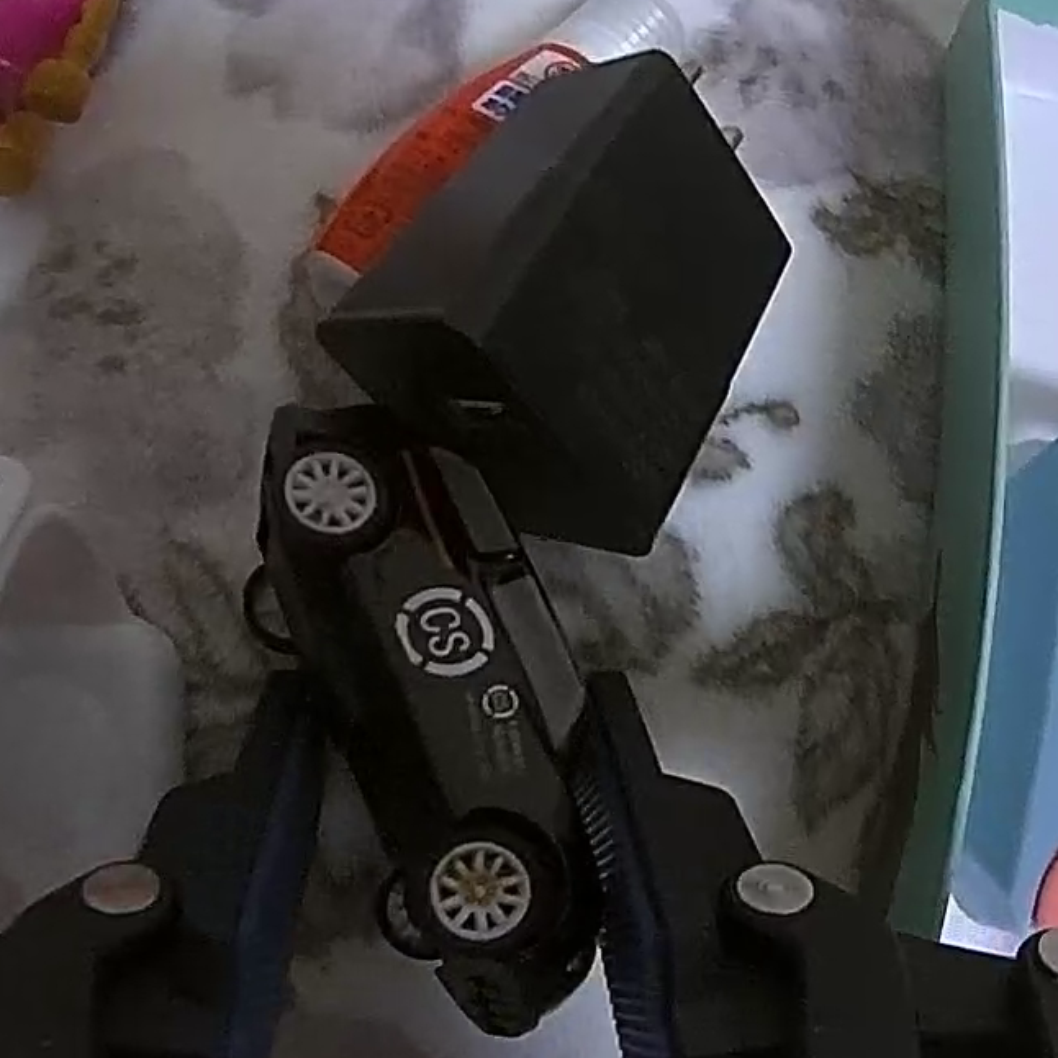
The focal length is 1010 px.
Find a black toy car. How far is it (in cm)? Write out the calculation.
Position in the image: (420, 629)
Opposite edges: (339, 747), (567, 651)
Span in pixels = sqrt((567 - 339)^2 + (747 - 651)^2) = 247 px
Real span: about 2.7 cm
Distance from the camera = focal length * real span / span in pixels = 1010 * 2.7 / 247 = 11.0 cm
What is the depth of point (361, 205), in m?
0.139
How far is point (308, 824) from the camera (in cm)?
9.9
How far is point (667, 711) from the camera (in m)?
0.127
